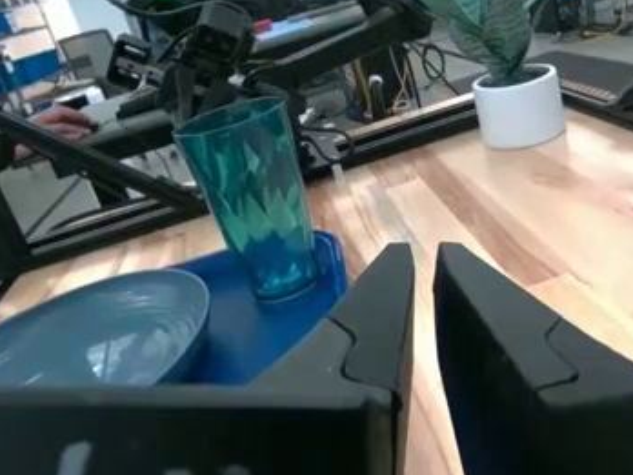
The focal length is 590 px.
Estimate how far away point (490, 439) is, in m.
0.079
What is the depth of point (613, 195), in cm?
51.9
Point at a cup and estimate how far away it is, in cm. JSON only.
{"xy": [237, 144], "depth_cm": 43.8}
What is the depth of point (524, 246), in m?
0.480
